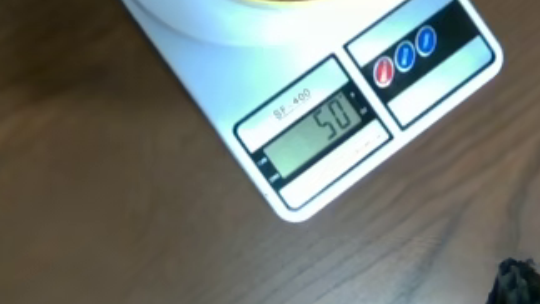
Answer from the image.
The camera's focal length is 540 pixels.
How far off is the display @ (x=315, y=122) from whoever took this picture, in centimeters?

28.5

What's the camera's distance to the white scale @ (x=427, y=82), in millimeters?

293

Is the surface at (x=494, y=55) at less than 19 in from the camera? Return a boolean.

True

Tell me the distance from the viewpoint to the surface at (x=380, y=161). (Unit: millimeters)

291

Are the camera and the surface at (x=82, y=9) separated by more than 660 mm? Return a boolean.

False

